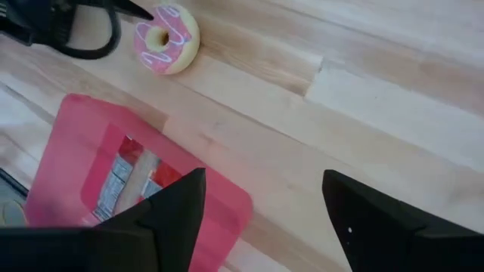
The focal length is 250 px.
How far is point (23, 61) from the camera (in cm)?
40.5
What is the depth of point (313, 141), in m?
0.259
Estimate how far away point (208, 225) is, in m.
0.303
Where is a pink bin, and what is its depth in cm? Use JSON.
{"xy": [96, 124], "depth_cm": 33.3}
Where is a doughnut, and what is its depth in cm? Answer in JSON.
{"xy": [167, 36], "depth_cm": 28.9}
